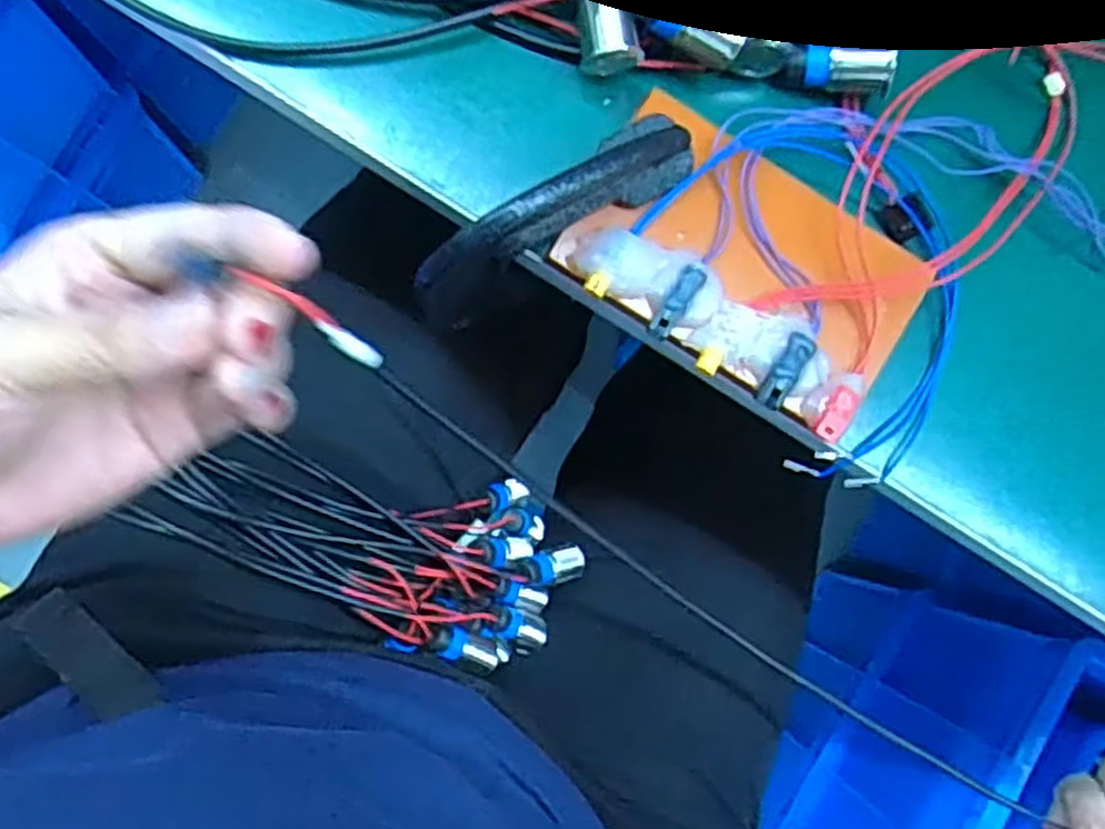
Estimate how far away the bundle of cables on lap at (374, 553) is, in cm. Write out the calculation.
Opposite edges: (113, 514), (549, 634)
Actual size ~ 22.2 cm
Size in pixels = sqrt((549 - 113)**2 + (634 - 514)**2) = 452 px
Focal length ~ 860 px
Depth = focal length * actual size / size in pixels = 860 * 22.2 / 452 = 42.2 cm
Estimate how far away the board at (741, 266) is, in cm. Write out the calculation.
Opposite edges: (593, 213), (866, 392)
Actual size ~ 11.0 cm
Size in pixels = sqrt((866 - 593)**2 + (392 - 213)**2) = 326 px
Depth = focal length * actual size / size in pixels = 860 * 11.0 / 326 = 29.0 cm
